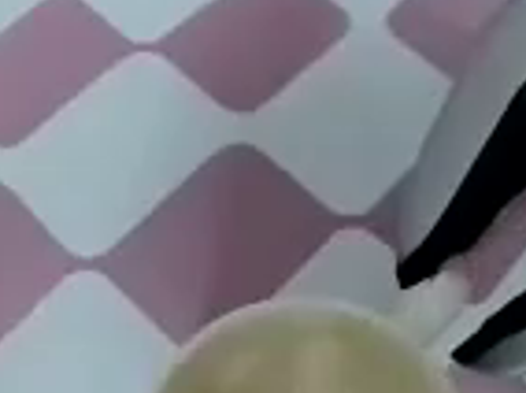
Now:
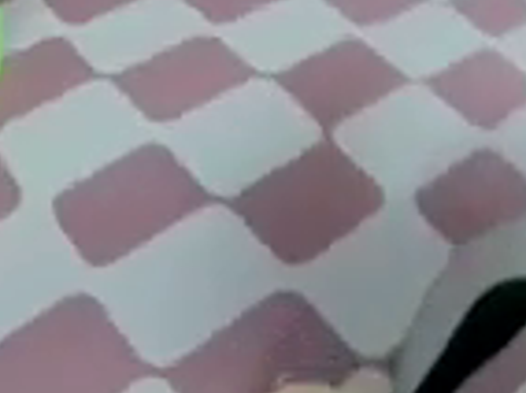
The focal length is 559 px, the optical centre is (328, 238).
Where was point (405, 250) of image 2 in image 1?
[383, 82]
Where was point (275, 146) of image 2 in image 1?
out of view
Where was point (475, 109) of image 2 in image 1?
out of view
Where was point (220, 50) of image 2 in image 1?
out of view
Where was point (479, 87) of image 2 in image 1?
out of view
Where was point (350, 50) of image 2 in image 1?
out of view
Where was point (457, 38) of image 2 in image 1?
out of view
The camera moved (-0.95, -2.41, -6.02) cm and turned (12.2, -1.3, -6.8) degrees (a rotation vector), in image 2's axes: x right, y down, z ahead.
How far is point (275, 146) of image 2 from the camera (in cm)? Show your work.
Same point in image 1: out of view, so can't triangulate
Depth ≈ 36.5 cm
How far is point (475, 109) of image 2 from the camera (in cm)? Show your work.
Same point in image 1: out of view, so can't triangulate
Depth ≈ 40.5 cm
